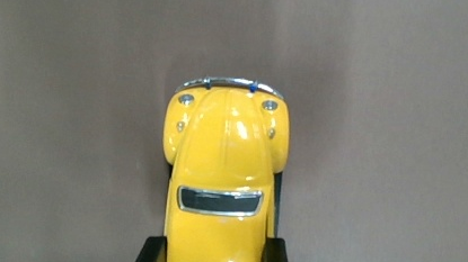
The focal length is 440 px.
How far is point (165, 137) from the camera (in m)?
0.164
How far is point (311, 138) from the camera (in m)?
0.178
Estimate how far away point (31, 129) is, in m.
0.180
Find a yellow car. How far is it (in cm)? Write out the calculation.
Location: (227, 123)
Endpoints: (165, 214), (276, 215)
Apparent size = sqrt((276 - 165)^2 + (215 - 214)^2) = 111 px
Physical size: about 3.9 cm
Depth = focal length * physical size / apparent size = 440 * 3.9 / 111 = 15.5 cm
